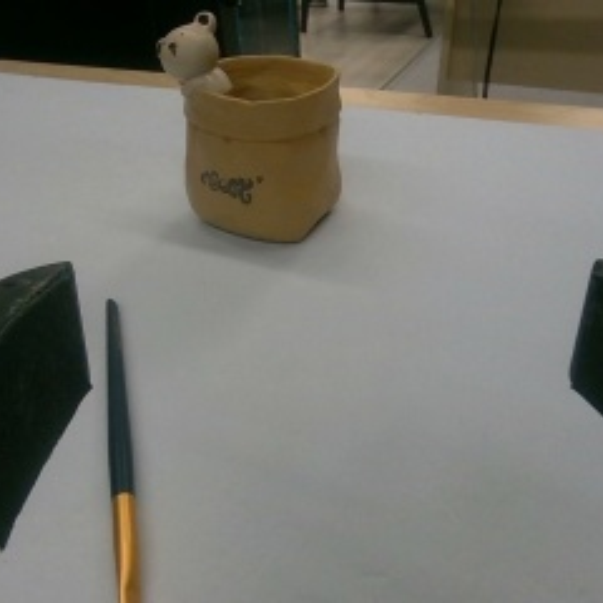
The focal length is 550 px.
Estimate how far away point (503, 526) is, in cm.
16.0
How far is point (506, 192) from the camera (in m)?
0.316
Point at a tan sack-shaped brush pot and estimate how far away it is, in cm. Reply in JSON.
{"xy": [262, 129], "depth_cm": 25.0}
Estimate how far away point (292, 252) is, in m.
0.283
